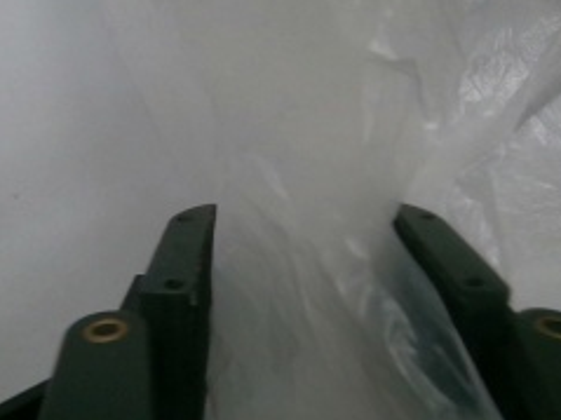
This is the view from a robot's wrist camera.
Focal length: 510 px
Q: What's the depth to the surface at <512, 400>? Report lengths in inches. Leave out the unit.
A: 2.7
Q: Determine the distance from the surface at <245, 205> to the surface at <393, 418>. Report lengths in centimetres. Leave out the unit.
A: 5.1
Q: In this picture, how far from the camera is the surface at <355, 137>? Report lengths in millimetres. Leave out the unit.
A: 129
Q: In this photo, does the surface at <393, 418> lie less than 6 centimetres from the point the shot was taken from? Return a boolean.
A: False
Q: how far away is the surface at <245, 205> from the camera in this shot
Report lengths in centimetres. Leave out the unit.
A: 11.0
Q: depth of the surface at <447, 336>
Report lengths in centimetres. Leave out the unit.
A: 9.3
